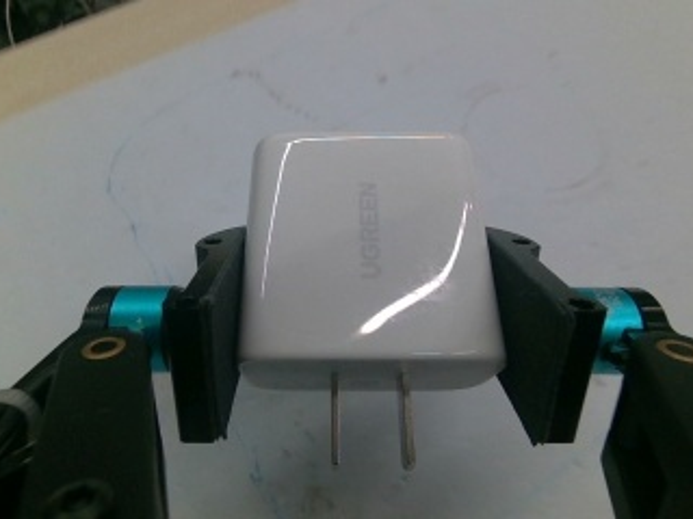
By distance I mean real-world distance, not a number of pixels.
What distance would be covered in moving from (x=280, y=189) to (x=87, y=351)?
0.05 metres

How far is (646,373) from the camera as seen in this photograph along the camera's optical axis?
6.7 cm

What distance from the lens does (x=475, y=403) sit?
12.9 cm

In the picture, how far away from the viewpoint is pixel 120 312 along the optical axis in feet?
0.26

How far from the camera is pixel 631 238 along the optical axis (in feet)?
0.50

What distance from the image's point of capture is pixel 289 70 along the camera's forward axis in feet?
0.63

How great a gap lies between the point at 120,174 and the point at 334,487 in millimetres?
130

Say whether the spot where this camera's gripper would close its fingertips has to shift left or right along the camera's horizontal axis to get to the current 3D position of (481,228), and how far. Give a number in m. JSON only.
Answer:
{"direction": "right", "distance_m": 0.025}

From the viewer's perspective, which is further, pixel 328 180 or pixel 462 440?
pixel 462 440

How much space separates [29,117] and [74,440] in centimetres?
18.0

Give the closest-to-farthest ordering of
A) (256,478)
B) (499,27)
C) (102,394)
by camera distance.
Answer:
(102,394) → (256,478) → (499,27)

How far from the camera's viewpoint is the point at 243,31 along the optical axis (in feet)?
0.67

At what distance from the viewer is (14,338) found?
0.14 m

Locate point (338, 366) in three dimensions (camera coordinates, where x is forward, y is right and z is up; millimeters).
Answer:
(87, -2, -20)

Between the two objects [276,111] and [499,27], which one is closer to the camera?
[276,111]

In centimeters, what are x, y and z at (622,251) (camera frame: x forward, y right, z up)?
(15.1, 8.6, 0.2)

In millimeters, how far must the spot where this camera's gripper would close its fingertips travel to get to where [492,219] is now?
66

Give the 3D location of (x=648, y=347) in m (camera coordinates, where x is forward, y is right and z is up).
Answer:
(0.071, 0.044, -0.013)

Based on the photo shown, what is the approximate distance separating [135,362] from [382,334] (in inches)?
1.67

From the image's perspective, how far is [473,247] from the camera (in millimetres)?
97

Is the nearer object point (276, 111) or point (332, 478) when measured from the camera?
point (332, 478)

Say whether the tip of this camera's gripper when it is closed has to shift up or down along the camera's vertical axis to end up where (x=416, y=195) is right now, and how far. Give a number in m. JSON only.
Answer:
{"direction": "up", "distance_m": 0.021}

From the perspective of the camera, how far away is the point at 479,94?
185mm

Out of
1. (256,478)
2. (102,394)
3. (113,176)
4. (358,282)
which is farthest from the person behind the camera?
(113,176)

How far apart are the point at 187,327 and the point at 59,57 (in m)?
0.19

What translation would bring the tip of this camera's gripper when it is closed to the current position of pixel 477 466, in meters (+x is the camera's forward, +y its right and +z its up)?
(0.008, 0.030, -0.045)

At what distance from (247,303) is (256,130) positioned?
106 mm
